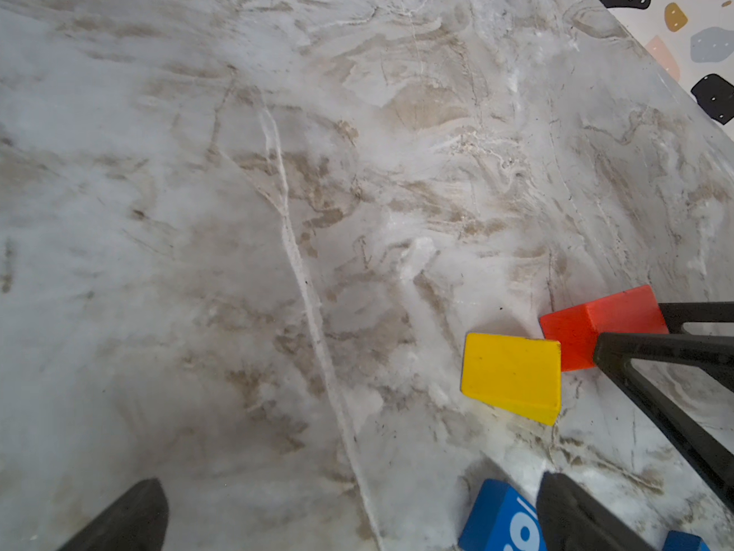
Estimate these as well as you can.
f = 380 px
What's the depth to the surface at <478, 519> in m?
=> 0.157
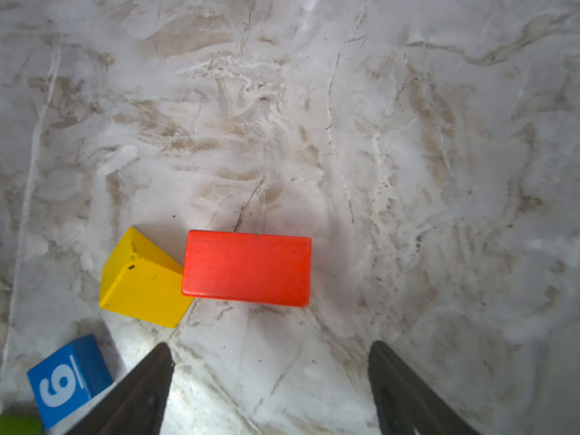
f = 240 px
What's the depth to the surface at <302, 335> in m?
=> 0.135
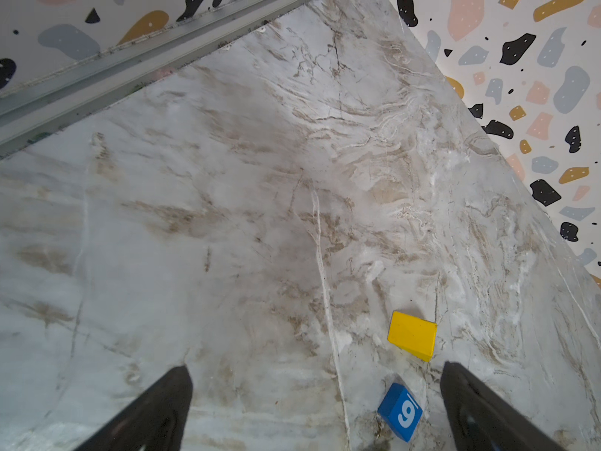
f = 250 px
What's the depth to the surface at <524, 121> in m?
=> 0.415
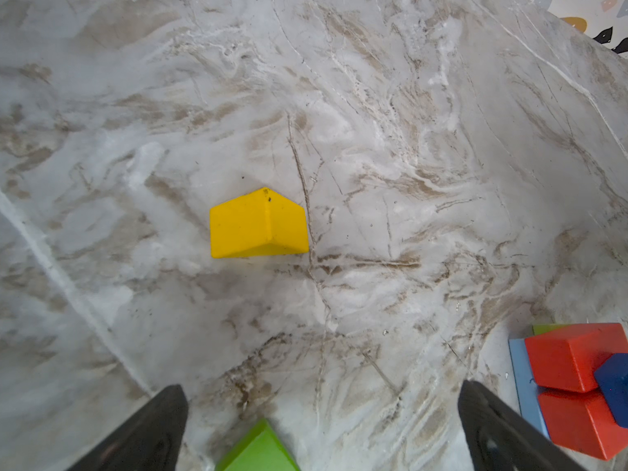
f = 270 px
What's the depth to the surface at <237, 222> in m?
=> 0.154
